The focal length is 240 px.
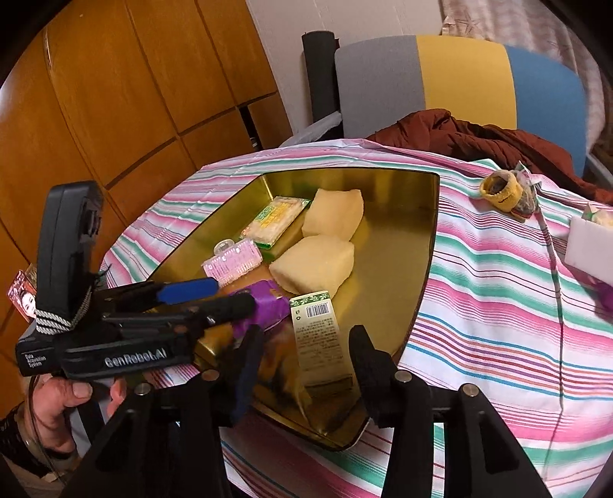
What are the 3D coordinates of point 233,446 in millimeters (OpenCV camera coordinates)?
(-55, 137, 137)

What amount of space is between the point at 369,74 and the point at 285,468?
3.698 feet

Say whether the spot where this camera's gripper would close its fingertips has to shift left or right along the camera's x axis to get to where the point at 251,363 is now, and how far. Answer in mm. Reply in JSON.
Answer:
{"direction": "left", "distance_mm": 24}

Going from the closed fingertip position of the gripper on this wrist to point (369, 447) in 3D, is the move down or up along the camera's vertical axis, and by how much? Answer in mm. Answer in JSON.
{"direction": "down", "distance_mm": 80}

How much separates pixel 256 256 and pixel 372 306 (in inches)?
5.13

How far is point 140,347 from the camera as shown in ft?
0.280

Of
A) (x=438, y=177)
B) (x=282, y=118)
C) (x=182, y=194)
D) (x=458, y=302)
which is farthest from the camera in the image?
(x=282, y=118)

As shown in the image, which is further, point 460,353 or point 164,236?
point 164,236

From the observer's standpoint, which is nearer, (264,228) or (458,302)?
(458,302)

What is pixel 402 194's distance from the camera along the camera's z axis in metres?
0.265

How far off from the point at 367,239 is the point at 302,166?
28.2 centimetres

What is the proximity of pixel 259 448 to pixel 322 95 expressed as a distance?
126.0cm

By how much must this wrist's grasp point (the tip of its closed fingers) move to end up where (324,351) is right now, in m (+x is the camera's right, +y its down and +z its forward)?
(0.011, 0.015, 0.009)

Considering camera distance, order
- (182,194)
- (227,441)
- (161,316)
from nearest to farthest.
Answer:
(161,316), (227,441), (182,194)

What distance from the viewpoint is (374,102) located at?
2.486ft

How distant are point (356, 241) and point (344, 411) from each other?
0.587ft

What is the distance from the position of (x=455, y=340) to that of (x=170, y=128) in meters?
1.074

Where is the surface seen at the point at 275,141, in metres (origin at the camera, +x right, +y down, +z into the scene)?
(-0.173, -0.747, 1.245)

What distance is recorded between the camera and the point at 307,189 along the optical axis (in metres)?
0.340

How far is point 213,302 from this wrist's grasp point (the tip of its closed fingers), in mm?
62

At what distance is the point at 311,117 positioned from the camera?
1234mm

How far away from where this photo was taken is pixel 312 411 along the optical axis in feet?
0.489

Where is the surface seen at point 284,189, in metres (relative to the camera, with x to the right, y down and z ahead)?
(-0.033, -0.126, 0.362)

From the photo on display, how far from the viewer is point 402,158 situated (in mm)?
376

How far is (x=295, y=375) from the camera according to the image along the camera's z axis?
174mm

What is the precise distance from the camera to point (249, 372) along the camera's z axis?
0.286 feet

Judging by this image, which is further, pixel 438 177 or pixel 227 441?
pixel 438 177
